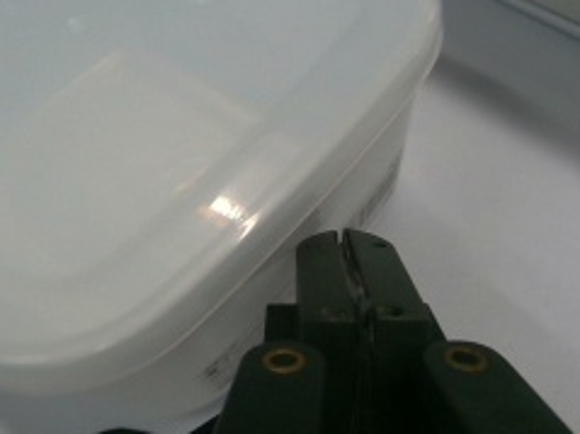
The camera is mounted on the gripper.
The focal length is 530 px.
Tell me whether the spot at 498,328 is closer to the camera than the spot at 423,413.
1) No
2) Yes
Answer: 1
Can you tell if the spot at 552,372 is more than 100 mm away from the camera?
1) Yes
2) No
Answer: 1
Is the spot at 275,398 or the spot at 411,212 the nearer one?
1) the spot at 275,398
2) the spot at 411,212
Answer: 1
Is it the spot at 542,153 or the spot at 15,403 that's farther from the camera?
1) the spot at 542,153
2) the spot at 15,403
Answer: 1
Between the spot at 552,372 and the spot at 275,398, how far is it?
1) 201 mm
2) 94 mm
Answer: 2
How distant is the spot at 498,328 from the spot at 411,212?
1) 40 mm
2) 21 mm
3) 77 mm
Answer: 1
